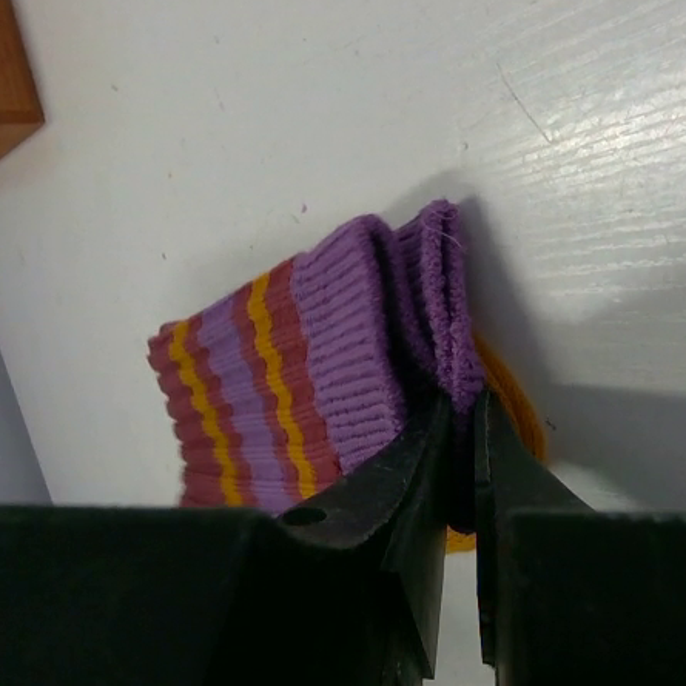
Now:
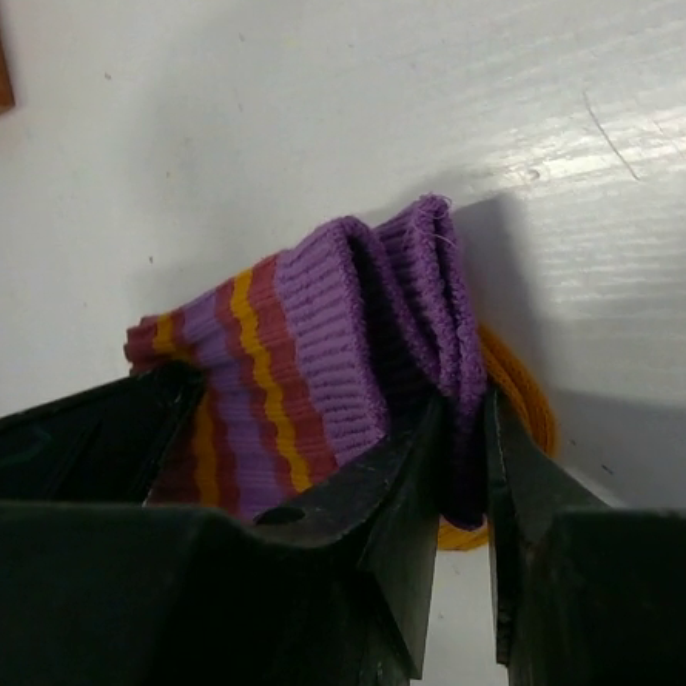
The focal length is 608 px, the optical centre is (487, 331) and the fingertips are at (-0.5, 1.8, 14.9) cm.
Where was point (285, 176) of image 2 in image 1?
[267, 172]
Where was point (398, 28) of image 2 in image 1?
[341, 17]
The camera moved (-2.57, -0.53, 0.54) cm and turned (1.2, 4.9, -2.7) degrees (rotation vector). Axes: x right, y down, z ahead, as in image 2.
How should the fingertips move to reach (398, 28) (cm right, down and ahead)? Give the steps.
Same point in image 1: (341, 17)
Lens distortion: small
Corrected for the turn = (341, 17) rotated by (-1.2, -4.9, 2.7) degrees = (302, 18)
Disparity in x = 302 - 398 = -96 px
Pixels from centre = 302 - 487 = -185 px
Depth = (focal length * move right - pixels from centre * move ahead) / disparity = (608 * (-2.57) - (-185) * 0.54) / (-96) = (-1562.56 - (-99.9)) / (-96) = -1462.66 / (-96) = 15.2 cm
Right of the camera = (x - centre x) * depth / focal length = (398 - 487) * 15.2 / 608 = -2.2 cm
Down from the camera = (y - centre y) * depth / focal length = (28 - 331) * 15.2 / 608 = -7.6 cm
From the fingertips = (right, down, depth) - fingertips = (-2.2, -7.6, 15.2) - (-0.5, 1.8, 14.9) = (-1.7, -9.4, 0.3) cm
Between the fingers? no
